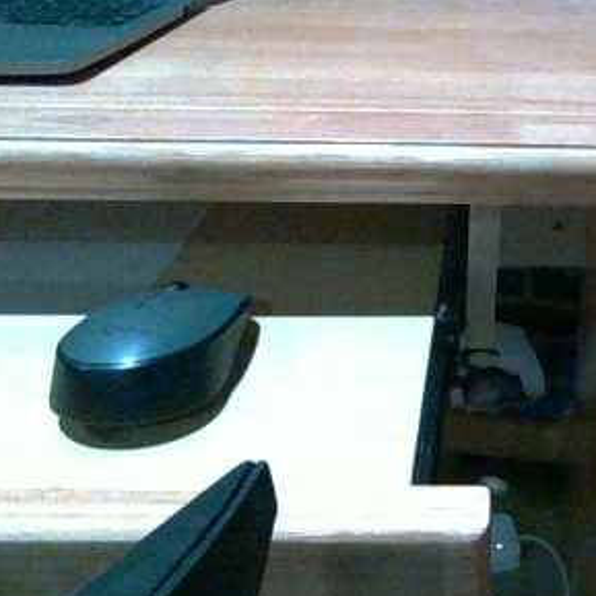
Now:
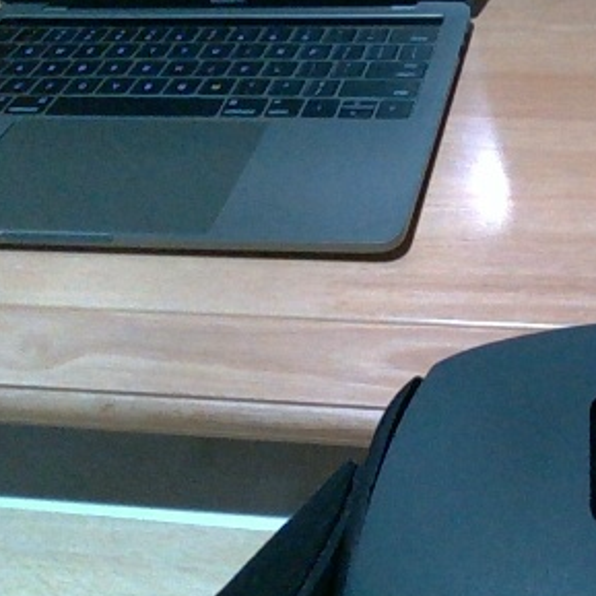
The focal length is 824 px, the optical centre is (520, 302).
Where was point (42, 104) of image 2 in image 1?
out of view
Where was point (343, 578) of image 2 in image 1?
on the gripper
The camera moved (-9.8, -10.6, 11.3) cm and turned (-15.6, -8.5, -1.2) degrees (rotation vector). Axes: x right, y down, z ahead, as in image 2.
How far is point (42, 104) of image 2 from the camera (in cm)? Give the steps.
Same point in image 1: out of view, so can't triangulate
Depth by eye ≈ 43.0 cm
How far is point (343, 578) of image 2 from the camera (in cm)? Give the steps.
Same point in image 1: it moves with the camera, so can't triangulate
Depth by eye ≈ 8.1 cm
